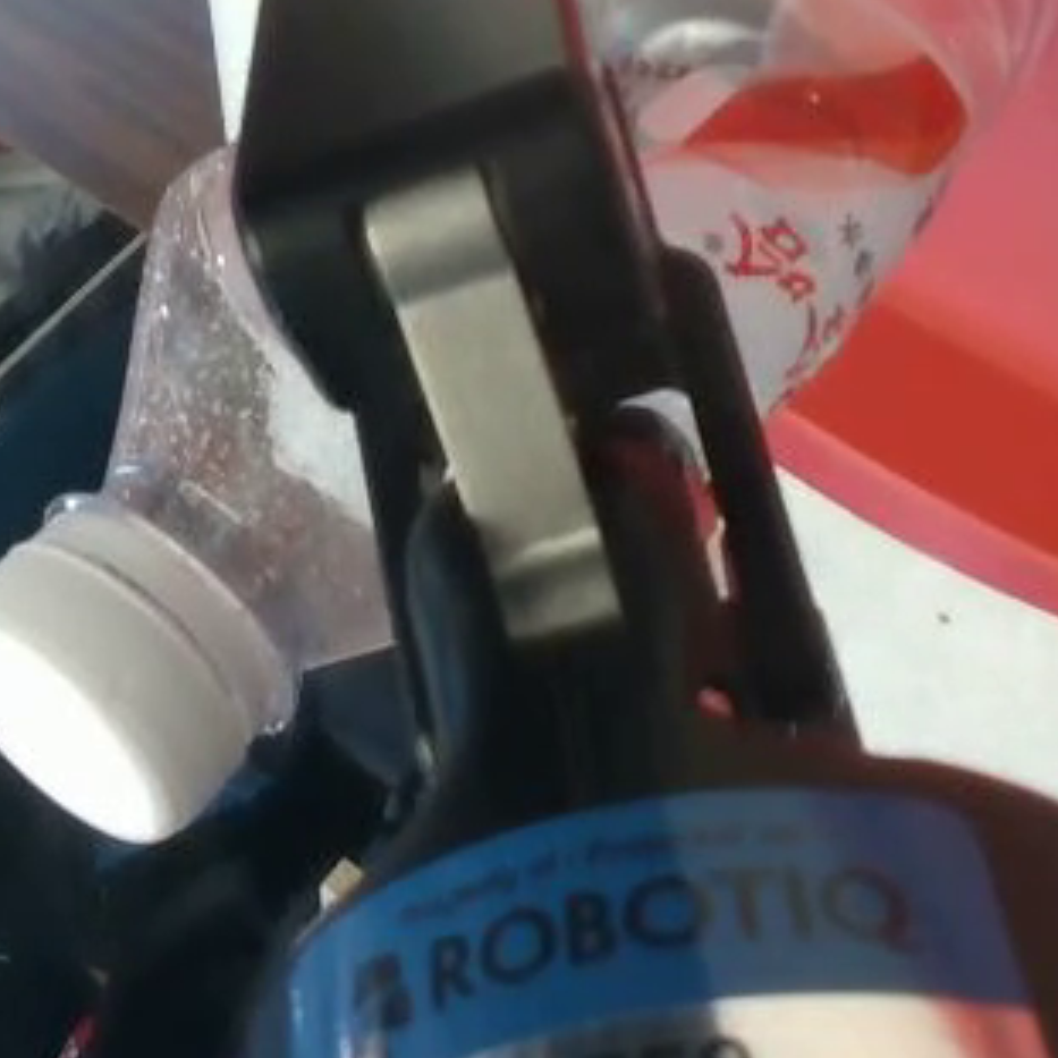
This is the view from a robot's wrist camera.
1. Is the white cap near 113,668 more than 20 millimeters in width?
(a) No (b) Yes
b
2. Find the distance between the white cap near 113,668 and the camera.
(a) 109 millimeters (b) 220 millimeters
b
